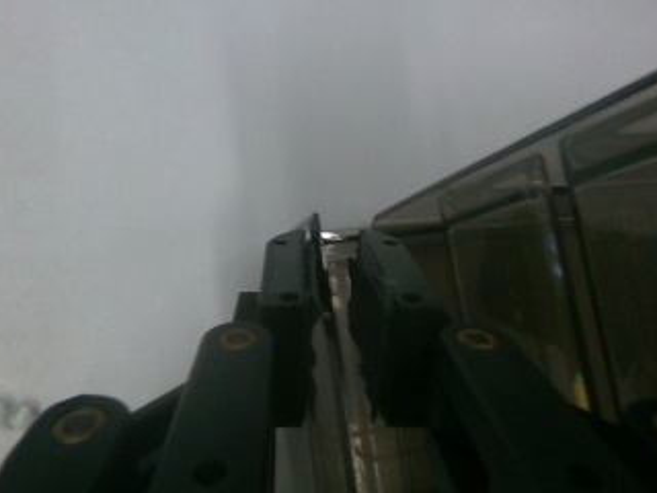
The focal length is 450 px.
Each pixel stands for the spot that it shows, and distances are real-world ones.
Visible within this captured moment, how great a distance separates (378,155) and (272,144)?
36mm

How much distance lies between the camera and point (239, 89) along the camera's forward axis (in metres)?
0.14

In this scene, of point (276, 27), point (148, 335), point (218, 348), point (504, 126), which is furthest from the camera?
point (504, 126)

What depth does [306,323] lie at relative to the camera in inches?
2.83

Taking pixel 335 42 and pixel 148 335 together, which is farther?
pixel 335 42

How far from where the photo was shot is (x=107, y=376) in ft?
0.37

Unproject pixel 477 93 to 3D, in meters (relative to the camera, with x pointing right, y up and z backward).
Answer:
(0.054, 0.056, -0.169)

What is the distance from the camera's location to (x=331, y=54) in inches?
5.94

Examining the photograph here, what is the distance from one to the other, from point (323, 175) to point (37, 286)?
0.286 feet

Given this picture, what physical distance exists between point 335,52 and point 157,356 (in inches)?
4.44

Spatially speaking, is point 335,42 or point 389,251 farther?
point 335,42

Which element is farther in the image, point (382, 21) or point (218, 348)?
point (382, 21)

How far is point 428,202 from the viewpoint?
98mm

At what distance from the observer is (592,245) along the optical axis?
0.08 m

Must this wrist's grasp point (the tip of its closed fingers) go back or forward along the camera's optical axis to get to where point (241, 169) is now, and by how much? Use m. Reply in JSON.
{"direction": "forward", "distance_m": 0.021}

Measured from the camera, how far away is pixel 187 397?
0.176 ft

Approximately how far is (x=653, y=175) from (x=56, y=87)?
13.8cm

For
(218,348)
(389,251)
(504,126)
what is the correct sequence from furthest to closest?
(504,126) > (389,251) > (218,348)

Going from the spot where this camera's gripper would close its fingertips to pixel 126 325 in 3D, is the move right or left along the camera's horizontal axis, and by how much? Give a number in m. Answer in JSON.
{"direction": "left", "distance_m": 0.052}

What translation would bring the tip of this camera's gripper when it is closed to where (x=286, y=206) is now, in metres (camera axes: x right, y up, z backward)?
(-0.011, 0.019, -0.024)

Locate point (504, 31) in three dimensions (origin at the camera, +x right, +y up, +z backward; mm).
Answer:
(67, 83, -179)

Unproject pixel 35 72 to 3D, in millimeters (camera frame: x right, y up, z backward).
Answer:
(-82, 49, -118)

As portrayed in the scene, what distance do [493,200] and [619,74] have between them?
0.15 metres

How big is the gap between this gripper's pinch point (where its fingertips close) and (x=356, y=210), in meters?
0.04

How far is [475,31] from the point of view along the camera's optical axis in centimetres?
17.4

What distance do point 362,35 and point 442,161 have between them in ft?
0.17

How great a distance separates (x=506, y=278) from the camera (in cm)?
9.6
